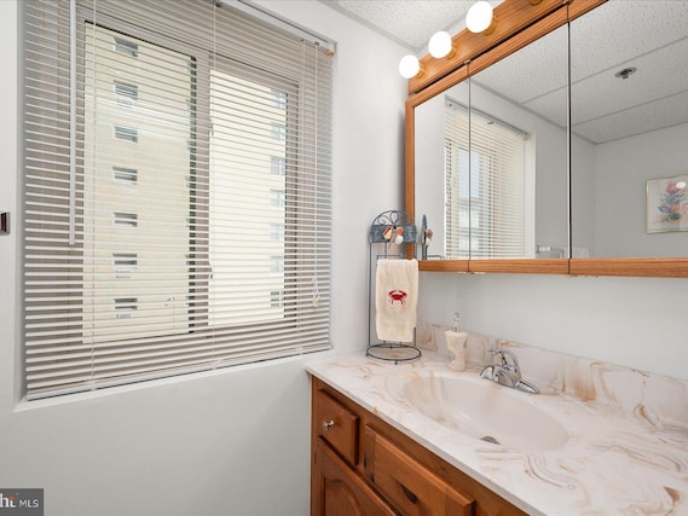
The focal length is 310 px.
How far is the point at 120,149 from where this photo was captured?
0.96 meters

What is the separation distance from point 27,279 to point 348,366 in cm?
100

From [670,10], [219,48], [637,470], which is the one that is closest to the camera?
[637,470]

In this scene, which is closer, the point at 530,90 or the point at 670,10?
the point at 670,10

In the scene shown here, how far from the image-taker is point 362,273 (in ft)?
4.61

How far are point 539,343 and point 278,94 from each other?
1.35 m

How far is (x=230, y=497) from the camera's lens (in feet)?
3.59

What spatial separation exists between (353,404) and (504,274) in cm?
73

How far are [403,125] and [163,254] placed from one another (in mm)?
1177

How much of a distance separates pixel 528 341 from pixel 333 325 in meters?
0.74

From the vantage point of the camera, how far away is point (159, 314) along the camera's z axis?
3.30ft

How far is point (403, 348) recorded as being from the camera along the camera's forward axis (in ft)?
4.68

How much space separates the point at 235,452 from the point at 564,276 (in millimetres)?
1259

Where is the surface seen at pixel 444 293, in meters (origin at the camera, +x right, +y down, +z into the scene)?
(0.45, 0.16, 1.39)

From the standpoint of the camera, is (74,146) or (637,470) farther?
(74,146)

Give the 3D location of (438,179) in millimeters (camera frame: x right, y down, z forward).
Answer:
(400, -333, 1313)

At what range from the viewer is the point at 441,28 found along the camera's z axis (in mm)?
1391

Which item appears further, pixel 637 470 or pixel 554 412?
pixel 554 412

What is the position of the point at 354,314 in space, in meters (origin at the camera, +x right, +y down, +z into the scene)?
(0.05, 0.25, 1.39)

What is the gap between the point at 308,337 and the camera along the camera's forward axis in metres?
1.30

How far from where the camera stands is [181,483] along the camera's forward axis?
1012 mm

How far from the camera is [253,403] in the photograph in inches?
44.6

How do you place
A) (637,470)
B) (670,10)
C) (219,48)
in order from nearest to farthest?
(637,470) → (670,10) → (219,48)
